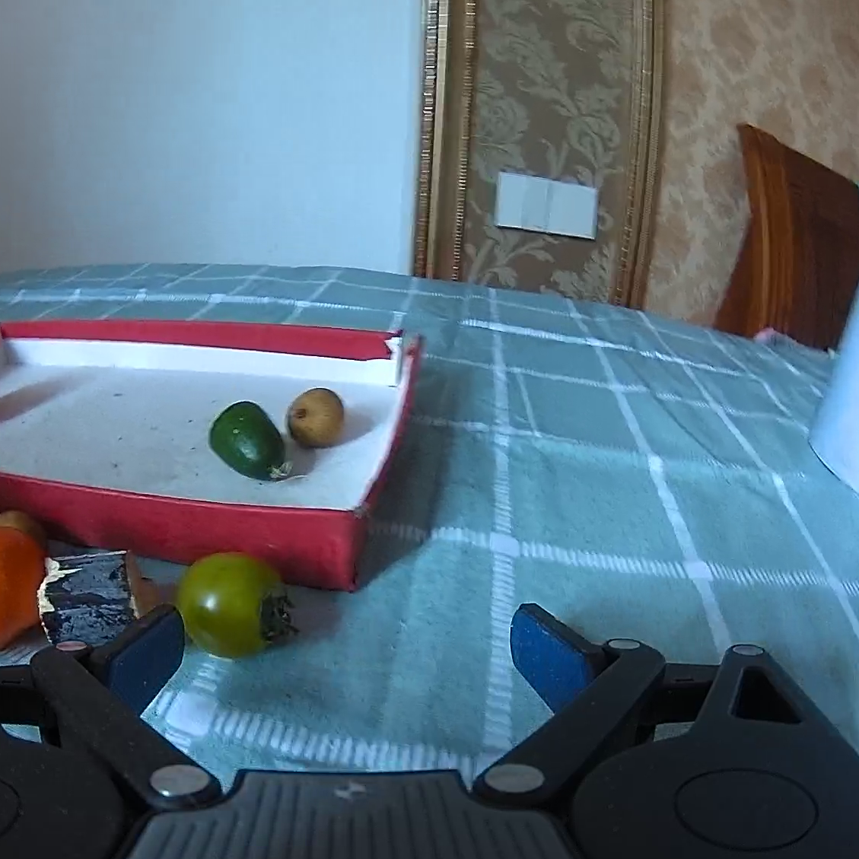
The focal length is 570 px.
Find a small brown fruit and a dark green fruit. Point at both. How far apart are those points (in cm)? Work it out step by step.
Small brown fruit: at (315, 417), depth ≈ 27.3 cm
Dark green fruit: at (248, 440), depth ≈ 24.9 cm
Gap in the image plane ≈ 3.1 cm
Depth gap = 27.3 - 24.9 = 2.4 cm
Total distance = √(gap in the image plane² + depth gap²) = √(3.1² + 2.4²) = 3.9 cm
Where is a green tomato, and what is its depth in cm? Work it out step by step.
Location: (231, 605)
Edges: (215, 554), (253, 655)
Apparent span = √((253 - 215)² + (655 - 554)²) = 108 px
Actual span ≈ 3.3 cm
Distance from the camera = focal length × actual span / apparent span = 570 × 3.3 / 108 = 17.4 cm
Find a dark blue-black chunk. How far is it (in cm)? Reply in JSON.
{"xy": [87, 596], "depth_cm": 15.2}
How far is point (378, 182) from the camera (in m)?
0.851
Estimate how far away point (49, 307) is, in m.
0.535
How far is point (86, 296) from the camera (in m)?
0.560
